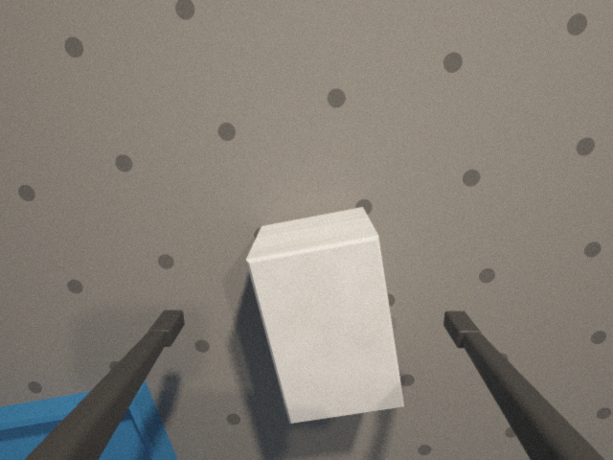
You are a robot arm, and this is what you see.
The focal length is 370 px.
From where the picture was taken, the block located at column 327, row 314 is about 14.6 cm away.
The image puts the surface at column 133, row 270 at a depth of 19.4 cm.
Relative to the camera, the surface at column 491, row 433 sits at a depth of 22.2 cm.
From the viewpoint of this photo, the surface at column 29, row 20 is 16.0 cm away.
The image puts the surface at column 363, row 89 at a depth of 16.6 cm.
The depth at the surface at column 466, row 211 is 18.2 cm.
